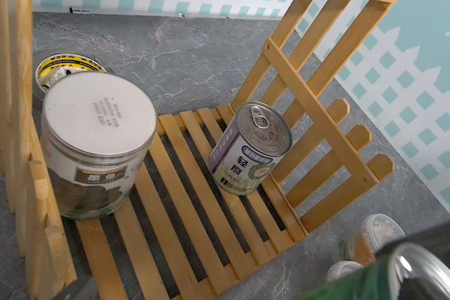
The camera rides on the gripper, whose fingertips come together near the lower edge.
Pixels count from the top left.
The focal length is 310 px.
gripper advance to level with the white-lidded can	155 mm
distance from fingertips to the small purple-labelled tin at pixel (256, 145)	246 mm
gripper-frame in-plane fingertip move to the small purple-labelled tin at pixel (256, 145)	15 mm right, then 87 mm down
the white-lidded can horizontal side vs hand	Left
